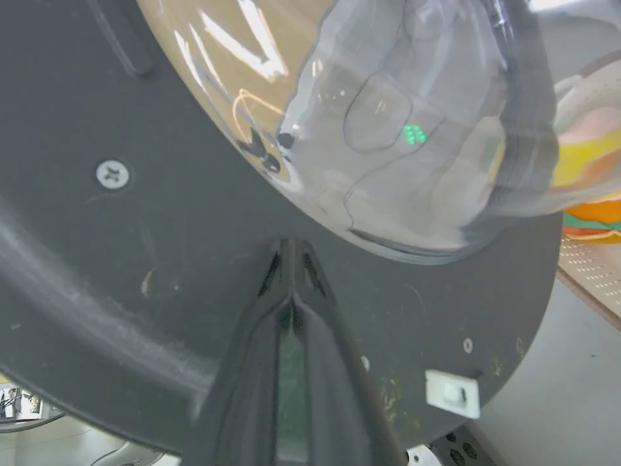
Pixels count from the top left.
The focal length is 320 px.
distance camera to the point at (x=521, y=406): 51.1 cm
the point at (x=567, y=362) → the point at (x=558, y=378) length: 2.8 cm
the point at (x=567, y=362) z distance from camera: 47.7 cm
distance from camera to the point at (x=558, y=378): 48.1 cm
